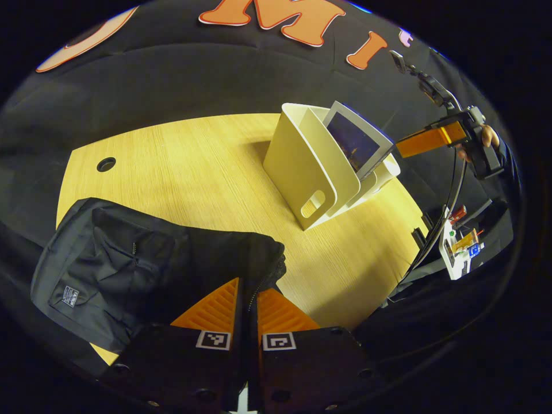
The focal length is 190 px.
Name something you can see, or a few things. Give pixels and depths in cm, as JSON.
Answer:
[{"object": "soft schoolbag", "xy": [119, 270], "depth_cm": 20.2}]

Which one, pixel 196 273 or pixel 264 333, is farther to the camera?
pixel 196 273

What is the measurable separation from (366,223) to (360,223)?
30 millimetres

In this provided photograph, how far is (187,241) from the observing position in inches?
11.15

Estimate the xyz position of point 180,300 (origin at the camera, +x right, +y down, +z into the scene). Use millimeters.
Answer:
(-143, 170, 226)

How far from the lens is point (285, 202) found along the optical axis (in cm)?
43.4

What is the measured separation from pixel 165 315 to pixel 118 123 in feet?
1.91

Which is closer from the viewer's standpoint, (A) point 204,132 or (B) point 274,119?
(A) point 204,132

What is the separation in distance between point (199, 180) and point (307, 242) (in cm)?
29.1

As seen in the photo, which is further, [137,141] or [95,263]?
[137,141]

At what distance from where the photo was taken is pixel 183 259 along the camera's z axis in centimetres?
26.4

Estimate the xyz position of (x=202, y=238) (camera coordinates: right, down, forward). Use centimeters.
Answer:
(-12.5, 6.2, 29.2)

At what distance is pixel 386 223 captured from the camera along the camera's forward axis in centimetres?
53.3

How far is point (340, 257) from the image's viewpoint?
15.69 inches

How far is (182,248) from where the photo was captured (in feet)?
0.90

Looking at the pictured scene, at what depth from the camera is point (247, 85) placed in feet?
1.51

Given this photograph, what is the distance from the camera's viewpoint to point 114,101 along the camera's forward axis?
10.28 inches

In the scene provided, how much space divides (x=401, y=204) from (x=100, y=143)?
3.732ft
